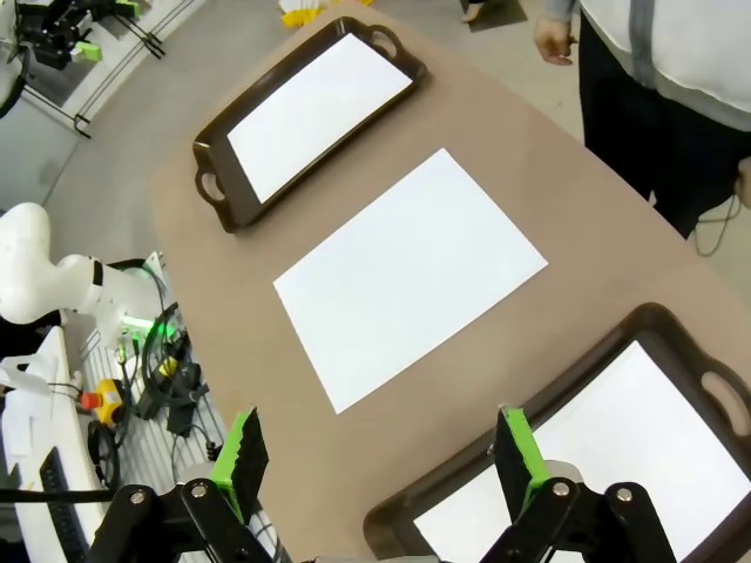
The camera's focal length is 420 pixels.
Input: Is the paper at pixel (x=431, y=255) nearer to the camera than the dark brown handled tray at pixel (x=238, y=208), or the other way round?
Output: The paper.
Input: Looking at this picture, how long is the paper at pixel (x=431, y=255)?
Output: 294 mm.
